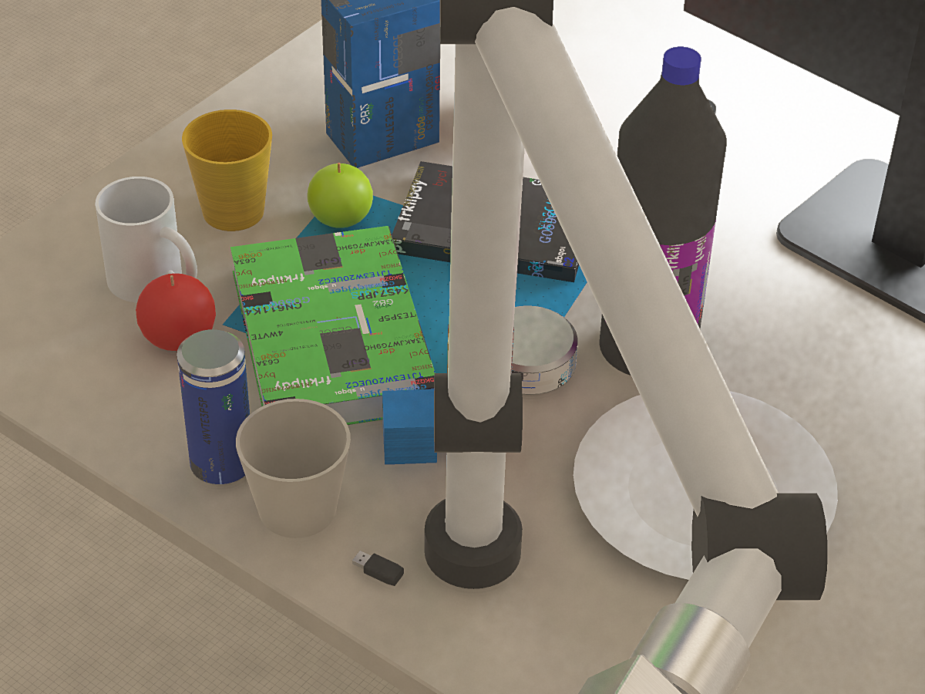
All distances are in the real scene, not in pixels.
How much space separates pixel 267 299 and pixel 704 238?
395 millimetres

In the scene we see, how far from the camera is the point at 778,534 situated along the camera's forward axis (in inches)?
39.29

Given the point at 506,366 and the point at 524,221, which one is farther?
the point at 524,221

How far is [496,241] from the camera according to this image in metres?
1.222

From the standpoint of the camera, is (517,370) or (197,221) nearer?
(517,370)

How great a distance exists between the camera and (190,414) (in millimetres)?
1501

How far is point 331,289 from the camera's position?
5.534ft

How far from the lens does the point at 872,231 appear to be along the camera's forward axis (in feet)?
5.877

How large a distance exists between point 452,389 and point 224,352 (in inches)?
8.63

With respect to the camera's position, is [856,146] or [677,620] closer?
[677,620]

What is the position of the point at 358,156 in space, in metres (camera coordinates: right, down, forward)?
(-0.102, -0.188, 1.853)

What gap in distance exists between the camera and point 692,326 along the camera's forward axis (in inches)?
40.78

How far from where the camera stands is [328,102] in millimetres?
1865

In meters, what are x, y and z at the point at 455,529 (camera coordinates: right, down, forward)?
(-0.005, 0.142, 1.459)

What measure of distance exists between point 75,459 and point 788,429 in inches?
23.68

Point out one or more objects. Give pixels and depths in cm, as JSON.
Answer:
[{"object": "can", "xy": [213, 403], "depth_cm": 148.3}, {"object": "cup", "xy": [294, 453], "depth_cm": 154.0}]

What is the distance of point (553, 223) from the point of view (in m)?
1.779

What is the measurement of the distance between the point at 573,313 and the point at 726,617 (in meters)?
0.769
